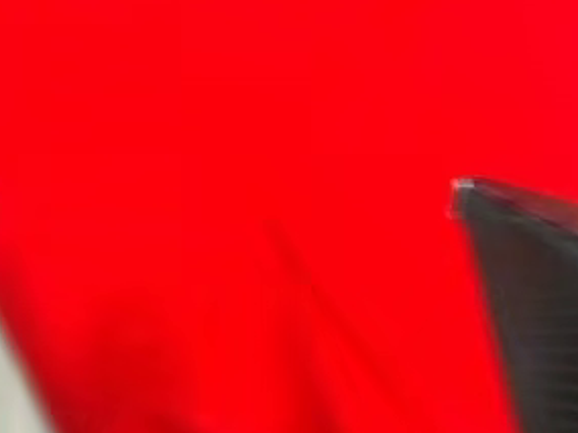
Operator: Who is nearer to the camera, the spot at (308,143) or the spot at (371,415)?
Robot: spot at (371,415)
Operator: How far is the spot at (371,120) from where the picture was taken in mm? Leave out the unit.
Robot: 184
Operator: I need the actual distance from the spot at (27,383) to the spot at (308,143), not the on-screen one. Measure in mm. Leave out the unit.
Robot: 79
